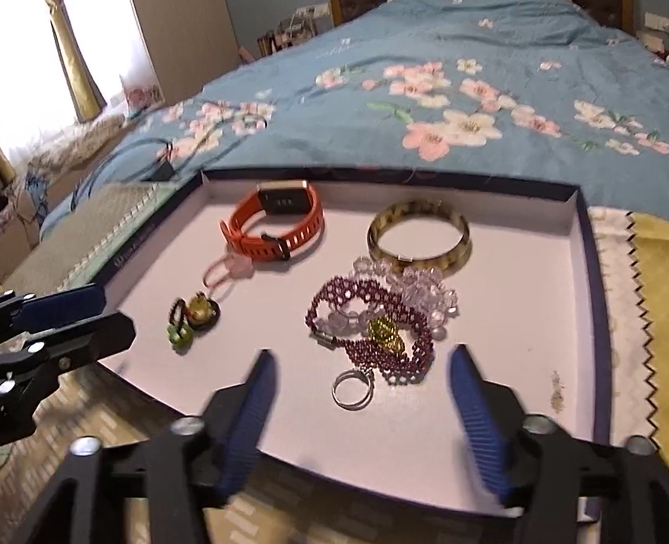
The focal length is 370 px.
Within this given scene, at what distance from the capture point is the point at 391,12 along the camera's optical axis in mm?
1462

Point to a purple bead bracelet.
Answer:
(371, 324)

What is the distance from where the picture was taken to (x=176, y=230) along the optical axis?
28.5 centimetres

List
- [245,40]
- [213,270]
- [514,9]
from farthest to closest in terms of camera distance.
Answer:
[245,40] → [514,9] → [213,270]

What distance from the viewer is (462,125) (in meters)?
0.456

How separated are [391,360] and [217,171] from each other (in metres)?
0.223

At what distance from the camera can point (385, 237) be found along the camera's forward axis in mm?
226

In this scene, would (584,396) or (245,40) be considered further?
(245,40)

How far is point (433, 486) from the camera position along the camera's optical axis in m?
0.119

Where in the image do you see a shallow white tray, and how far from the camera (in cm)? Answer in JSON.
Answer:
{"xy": [550, 283], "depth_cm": 17.3}

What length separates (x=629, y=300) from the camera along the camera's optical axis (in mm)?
150

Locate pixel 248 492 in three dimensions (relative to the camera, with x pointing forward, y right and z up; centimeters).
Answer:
(13.3, -3.8, -9.4)

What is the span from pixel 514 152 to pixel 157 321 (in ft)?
1.394

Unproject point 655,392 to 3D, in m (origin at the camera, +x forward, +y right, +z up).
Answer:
(0.112, 0.146, -0.057)

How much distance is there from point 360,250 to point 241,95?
38.05 inches

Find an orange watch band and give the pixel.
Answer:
(276, 226)

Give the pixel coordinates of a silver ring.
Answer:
[354,390]

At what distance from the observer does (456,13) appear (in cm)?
130.5

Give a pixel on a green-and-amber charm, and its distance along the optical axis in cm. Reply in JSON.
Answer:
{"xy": [193, 318], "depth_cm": 20.1}

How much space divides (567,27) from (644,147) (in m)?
1.131

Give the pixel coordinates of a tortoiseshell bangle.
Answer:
(419, 235)

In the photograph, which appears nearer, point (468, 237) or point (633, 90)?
point (468, 237)

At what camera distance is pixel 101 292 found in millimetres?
181
